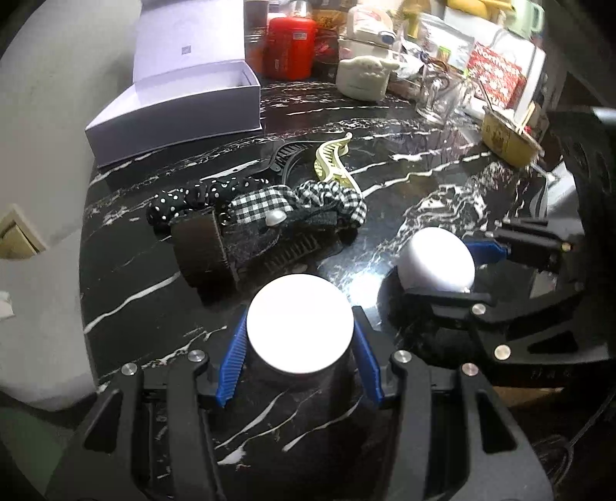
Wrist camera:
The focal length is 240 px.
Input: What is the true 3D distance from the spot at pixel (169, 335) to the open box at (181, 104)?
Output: My estimate is 23.0 cm.
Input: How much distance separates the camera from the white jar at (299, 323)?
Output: About 10.2 cm.
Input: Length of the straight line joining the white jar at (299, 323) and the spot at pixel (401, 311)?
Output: The distance is about 7.2 cm.
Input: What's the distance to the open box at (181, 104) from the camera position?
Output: Around 20.0 cm.
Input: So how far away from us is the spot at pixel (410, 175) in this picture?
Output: Approximately 22.7 cm.
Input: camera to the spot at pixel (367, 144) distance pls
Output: About 25.7 cm.
